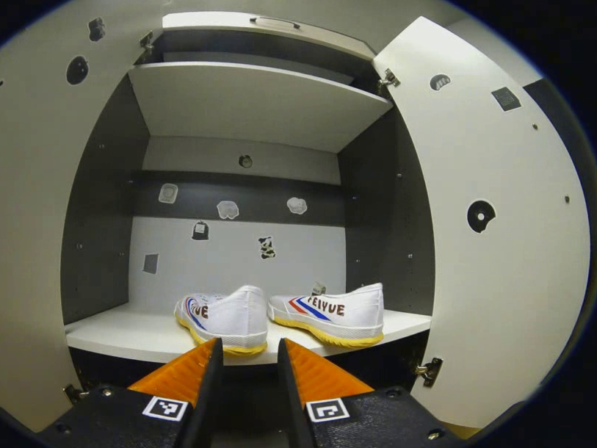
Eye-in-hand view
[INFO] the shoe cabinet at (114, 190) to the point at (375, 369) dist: 24.3 in
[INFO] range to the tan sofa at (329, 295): Not in view
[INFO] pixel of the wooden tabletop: No wooden tabletop in this image
